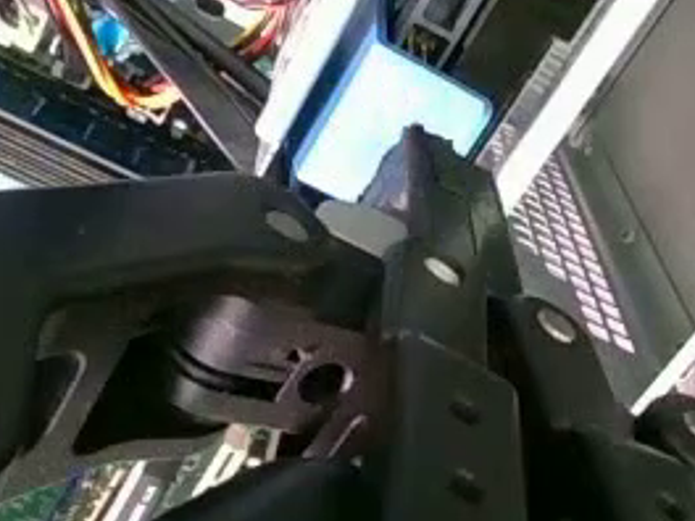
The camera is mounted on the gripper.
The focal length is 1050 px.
Camera distance of the point at [154, 259]? Use a full sentence. Answer: The distance between the lens and the point at [154, 259] is 96 mm.
Checking: how far is the point at [506, 198] from the point at [151, 440]? Use a full sentence. Answer: A string stretched from the point at [506, 198] to the point at [151, 440] would measure 82 mm.
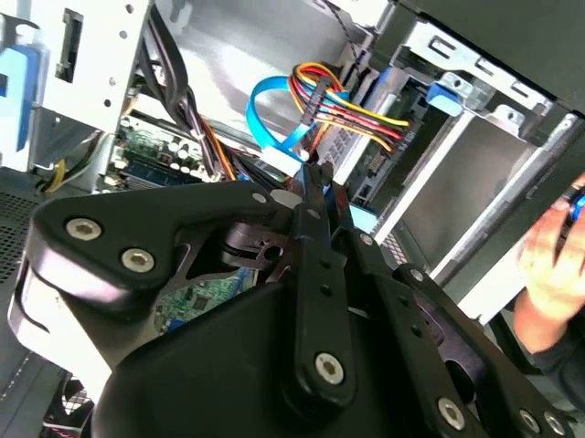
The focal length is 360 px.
Camera distance of the point at [22, 288]? Use a full sentence. Answer: The distance between the lens and the point at [22, 288] is 73 mm.
Checking: how far is the point at [471, 109] from the point at [566, 422]? Use a full sentence. Answer: A string stretched from the point at [471, 109] to the point at [566, 422] would measure 143 mm.
